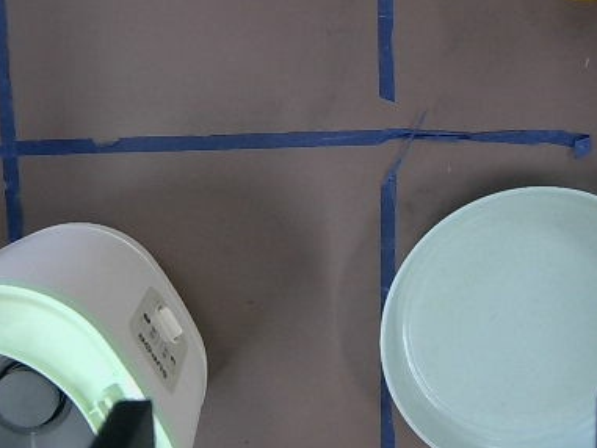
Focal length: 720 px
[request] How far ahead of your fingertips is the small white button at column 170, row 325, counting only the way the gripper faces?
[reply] 250 millimeters
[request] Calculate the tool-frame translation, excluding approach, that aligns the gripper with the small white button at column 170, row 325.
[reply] left: 97 millimeters / down: 66 millimeters
